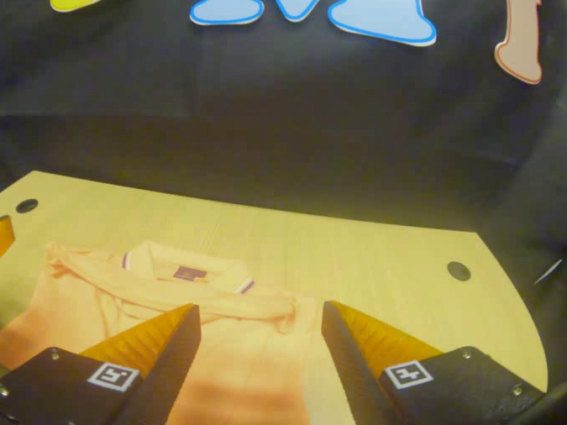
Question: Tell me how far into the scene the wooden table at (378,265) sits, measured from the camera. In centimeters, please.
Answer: 38.8 cm, roughly.

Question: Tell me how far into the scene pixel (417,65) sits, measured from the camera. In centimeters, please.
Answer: 29.6 cm, roughly.

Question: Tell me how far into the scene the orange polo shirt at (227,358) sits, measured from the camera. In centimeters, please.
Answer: 22.5 cm, roughly.

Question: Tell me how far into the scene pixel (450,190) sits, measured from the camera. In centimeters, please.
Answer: 43.5 cm, roughly.

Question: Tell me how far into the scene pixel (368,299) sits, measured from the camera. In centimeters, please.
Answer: 32.6 cm, roughly.

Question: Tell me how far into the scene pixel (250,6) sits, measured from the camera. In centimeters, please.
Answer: 26.2 cm, roughly.

